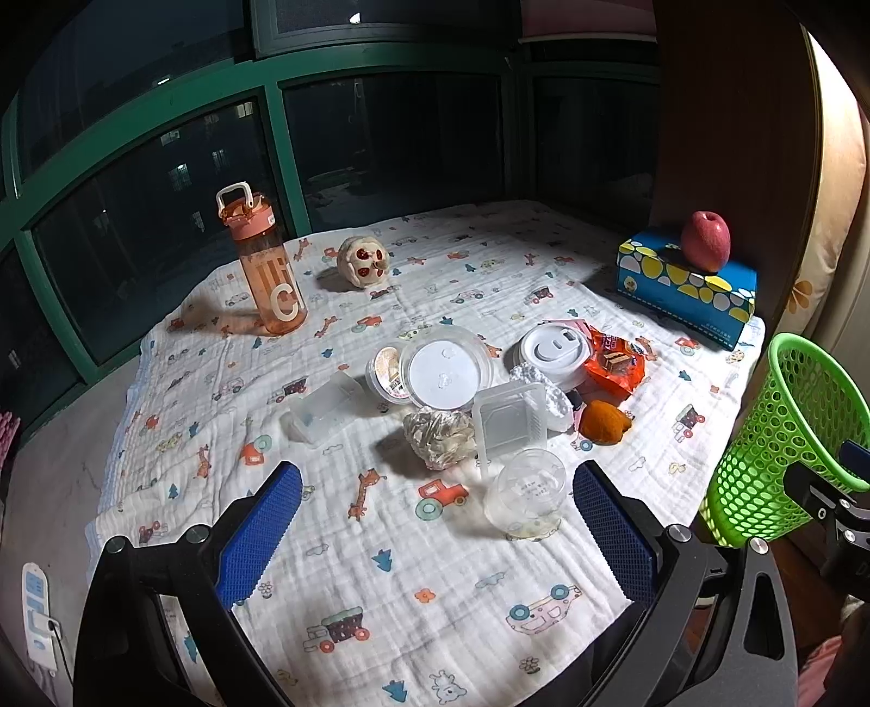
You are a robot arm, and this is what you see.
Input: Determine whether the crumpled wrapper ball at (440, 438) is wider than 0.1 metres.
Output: Nope.
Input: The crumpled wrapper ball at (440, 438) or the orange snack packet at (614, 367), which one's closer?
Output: crumpled wrapper ball
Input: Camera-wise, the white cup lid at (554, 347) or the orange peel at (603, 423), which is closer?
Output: orange peel
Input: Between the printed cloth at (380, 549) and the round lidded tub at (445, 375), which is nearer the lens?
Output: printed cloth
